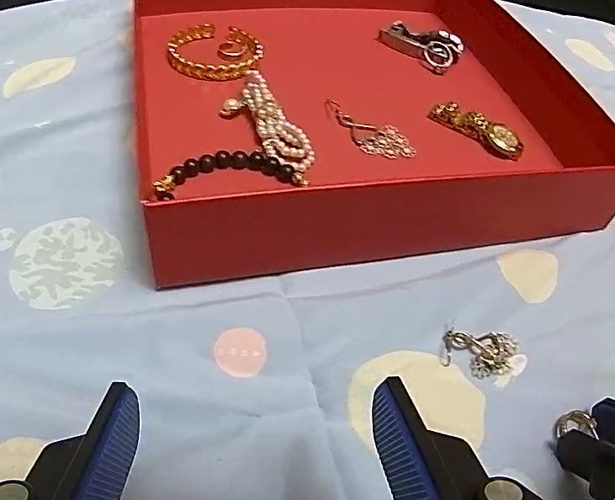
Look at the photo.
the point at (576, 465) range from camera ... 6.4 in
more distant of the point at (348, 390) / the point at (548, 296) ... The point at (548, 296)
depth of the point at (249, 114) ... 10.8 in
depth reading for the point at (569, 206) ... 9.0 in
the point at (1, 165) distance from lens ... 9.2 in
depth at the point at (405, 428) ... 3.9 in
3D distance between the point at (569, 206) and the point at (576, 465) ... 4.8 in
